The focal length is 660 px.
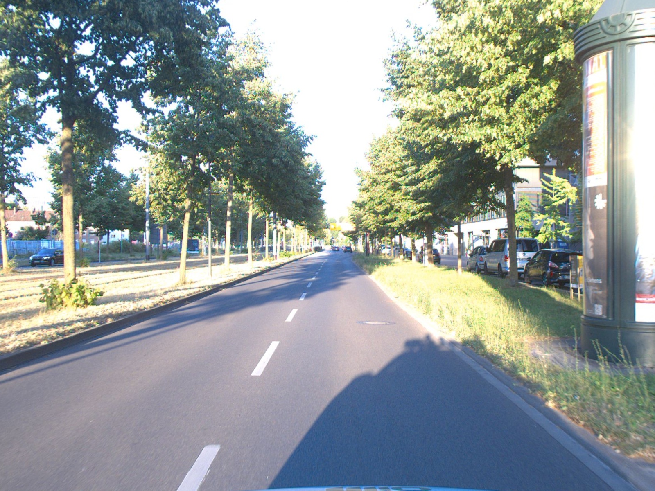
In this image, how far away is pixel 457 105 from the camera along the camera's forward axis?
46.8ft

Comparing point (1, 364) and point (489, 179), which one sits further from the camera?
point (489, 179)

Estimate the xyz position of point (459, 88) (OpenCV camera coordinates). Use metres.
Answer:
(2.77, -3.15, 13.83)

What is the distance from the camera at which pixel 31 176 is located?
35.6 m

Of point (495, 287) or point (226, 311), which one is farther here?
point (495, 287)

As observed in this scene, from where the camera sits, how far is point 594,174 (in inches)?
354

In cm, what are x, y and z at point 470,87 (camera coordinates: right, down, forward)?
(321, -339, 1478)

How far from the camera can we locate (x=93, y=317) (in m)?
12.2

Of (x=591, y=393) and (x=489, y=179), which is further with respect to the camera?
(x=489, y=179)

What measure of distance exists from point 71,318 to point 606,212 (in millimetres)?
8995

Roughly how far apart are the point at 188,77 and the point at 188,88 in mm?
988

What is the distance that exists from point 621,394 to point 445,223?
3507cm

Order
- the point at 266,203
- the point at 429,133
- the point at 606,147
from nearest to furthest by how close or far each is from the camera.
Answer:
the point at 606,147 < the point at 429,133 < the point at 266,203

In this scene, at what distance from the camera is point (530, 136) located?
45.6ft

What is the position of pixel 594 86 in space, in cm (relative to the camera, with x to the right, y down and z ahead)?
(367, -209, 899)

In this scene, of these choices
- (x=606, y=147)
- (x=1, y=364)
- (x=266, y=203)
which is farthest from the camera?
(x=266, y=203)

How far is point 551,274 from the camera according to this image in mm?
24685

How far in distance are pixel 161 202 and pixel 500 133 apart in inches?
2001

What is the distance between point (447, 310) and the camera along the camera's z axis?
14.4 m

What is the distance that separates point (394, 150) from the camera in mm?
40188

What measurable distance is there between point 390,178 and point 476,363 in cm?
3182

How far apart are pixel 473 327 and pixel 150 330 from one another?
5832 mm

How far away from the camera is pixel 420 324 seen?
13.8 metres
